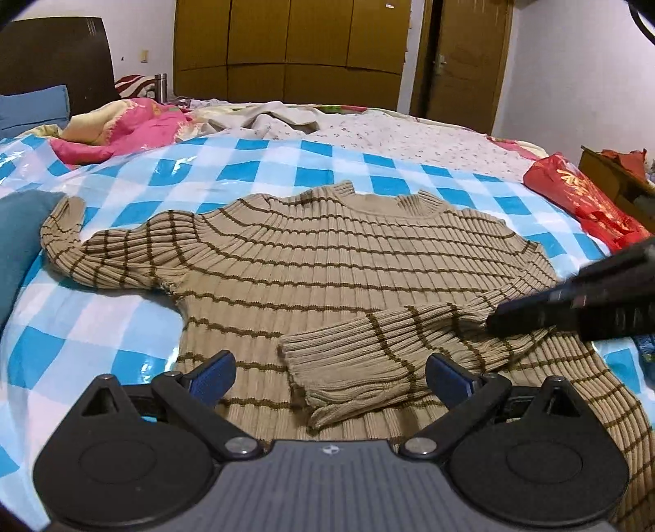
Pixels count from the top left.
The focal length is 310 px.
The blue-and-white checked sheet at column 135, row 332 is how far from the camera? It's roughly 7.3 inches from the lens.
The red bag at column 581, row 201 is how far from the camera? It's roughly 18.8 inches from the lens.
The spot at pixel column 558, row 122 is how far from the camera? It's roughly 69.7 inches from the lens.
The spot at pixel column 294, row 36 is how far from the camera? It's roughly 63.2 inches from the lens.
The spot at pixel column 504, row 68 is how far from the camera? It's roughly 83.5 inches from the lens.
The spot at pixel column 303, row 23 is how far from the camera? It's roughly 60.7 inches from the lens.
